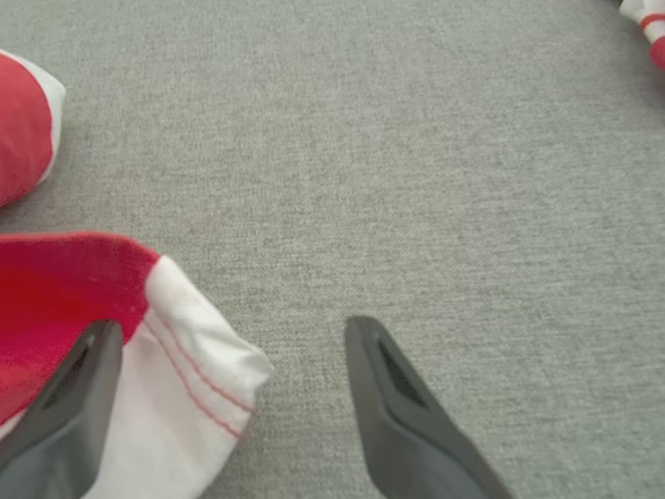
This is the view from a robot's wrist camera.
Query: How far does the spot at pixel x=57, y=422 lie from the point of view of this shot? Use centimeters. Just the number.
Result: 7.4
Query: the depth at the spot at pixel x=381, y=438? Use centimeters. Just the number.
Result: 8.7
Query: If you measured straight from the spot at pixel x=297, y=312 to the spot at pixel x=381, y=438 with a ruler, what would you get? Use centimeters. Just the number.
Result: 6.5
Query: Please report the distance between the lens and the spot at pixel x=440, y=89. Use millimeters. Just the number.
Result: 222
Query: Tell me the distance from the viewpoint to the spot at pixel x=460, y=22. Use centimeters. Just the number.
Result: 26.2
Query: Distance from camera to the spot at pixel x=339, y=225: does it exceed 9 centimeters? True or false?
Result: True
